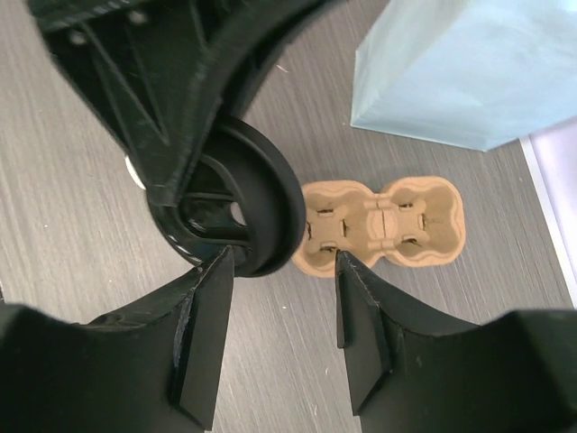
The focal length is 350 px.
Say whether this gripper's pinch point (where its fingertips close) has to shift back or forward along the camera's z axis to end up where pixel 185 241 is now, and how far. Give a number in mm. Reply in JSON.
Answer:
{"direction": "forward", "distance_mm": 33}

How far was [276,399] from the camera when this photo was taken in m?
0.42

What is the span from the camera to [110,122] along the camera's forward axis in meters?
0.14

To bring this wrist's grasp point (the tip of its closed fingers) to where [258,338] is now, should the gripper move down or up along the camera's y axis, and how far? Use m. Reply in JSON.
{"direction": "down", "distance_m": 0.130}

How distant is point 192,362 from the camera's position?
0.09 metres

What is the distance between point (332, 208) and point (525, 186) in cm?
31.5

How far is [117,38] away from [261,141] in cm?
6.4

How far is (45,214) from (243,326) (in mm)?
260

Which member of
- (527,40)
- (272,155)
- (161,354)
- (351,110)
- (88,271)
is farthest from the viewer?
(351,110)

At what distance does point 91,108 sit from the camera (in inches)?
5.36

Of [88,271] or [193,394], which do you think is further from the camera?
[88,271]

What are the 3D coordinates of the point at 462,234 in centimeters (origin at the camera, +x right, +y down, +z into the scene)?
(20.7, 2.1, 42.1)

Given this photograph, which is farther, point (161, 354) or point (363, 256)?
point (363, 256)

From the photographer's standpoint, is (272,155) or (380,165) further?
(380,165)

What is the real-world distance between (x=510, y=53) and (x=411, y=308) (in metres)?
0.29

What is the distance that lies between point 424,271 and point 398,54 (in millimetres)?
279

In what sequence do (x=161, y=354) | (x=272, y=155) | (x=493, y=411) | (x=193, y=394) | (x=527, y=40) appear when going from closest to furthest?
(x=493, y=411), (x=161, y=354), (x=193, y=394), (x=272, y=155), (x=527, y=40)

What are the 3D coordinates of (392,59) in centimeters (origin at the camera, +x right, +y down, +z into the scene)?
(10.6, -16.1, 36.1)

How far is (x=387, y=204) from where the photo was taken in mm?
415

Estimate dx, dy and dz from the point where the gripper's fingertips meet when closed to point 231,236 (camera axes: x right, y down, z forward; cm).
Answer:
(-2.5, -0.8, 1.9)

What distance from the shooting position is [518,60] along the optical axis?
0.939 feet

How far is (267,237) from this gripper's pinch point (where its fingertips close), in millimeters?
13

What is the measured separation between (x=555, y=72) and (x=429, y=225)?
209 millimetres

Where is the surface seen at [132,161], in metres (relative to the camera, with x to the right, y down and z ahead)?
(-0.069, -0.024, 0.154)

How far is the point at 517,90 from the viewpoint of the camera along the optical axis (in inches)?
12.98

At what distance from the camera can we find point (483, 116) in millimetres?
393

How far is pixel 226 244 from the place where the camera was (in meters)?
0.17
